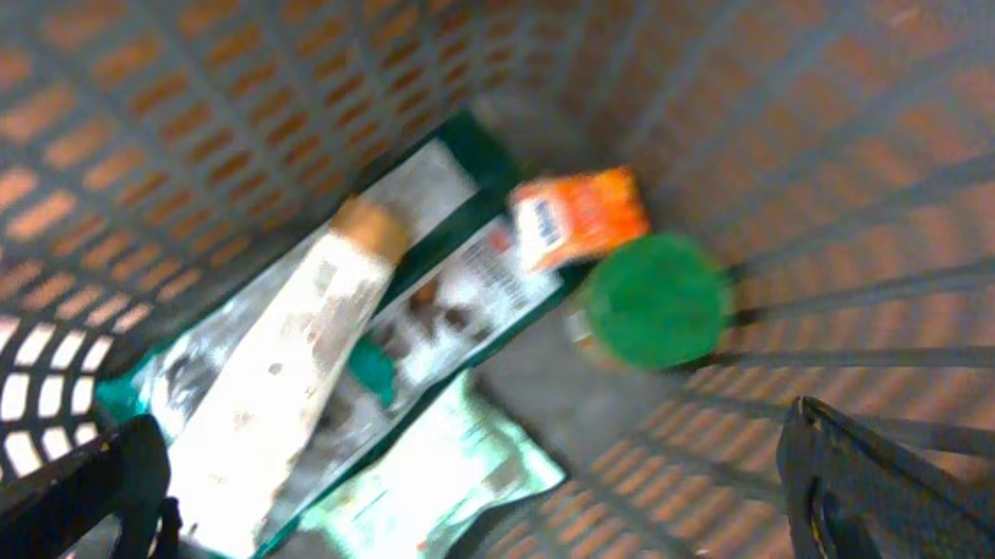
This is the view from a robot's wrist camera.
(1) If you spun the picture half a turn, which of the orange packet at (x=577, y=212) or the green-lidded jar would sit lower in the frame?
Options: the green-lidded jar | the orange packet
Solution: the orange packet
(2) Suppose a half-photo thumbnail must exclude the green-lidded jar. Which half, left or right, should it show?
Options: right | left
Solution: left
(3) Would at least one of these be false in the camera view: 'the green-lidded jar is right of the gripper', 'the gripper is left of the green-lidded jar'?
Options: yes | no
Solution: no
